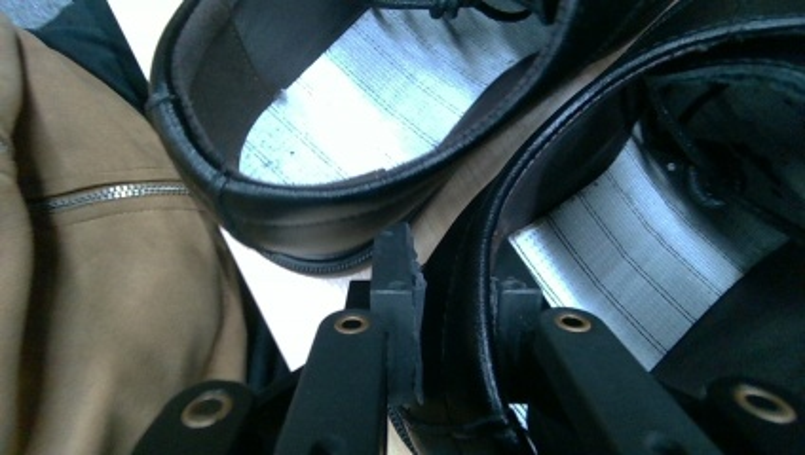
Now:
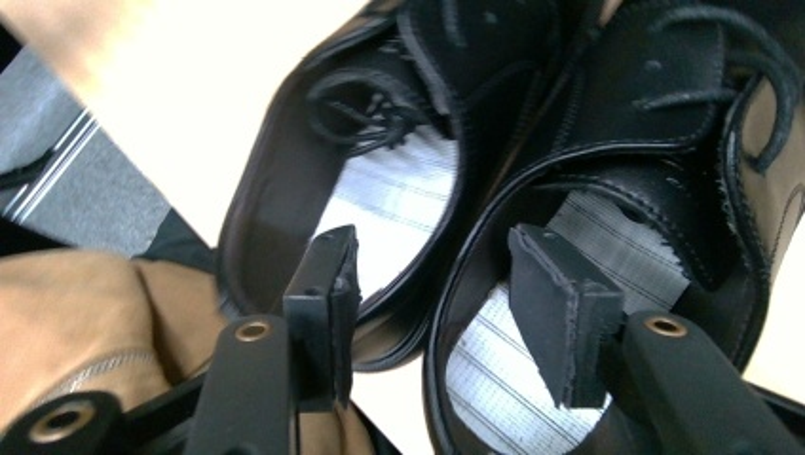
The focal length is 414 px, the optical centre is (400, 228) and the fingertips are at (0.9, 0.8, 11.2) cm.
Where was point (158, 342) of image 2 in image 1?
[21, 135]
